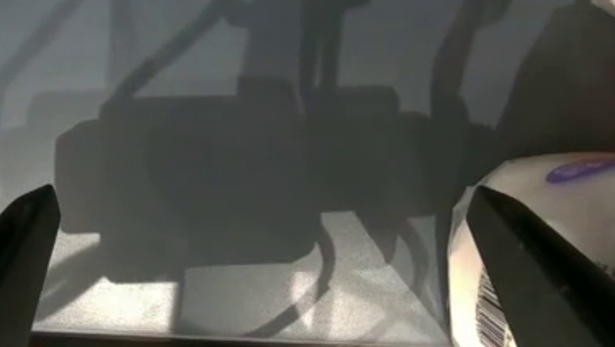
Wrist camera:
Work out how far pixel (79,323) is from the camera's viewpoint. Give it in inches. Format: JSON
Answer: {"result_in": 6.4}
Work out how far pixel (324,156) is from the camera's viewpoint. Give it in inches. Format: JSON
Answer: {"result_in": 6.9}
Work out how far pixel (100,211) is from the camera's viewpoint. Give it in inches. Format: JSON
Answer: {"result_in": 6.3}
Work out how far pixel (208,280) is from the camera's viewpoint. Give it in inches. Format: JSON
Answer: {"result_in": 6.7}
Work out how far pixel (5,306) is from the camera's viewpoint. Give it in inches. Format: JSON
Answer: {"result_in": 3.5}
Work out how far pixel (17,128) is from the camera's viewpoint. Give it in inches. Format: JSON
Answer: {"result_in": 6.0}
